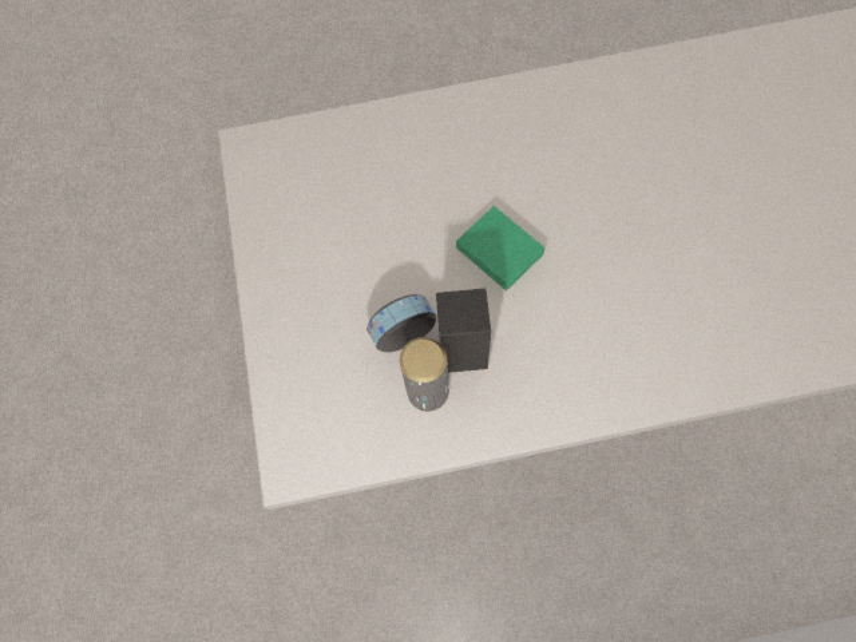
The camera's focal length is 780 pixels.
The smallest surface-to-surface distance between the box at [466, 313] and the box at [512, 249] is 6 cm.
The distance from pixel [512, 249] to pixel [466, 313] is 19 cm.
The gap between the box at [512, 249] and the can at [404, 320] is 9 cm.
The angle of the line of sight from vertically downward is 21°.
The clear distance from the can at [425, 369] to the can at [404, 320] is 4 cm.
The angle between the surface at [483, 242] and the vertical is 90°.
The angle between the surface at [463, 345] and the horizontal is 90°.
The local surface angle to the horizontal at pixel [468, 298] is 0°.
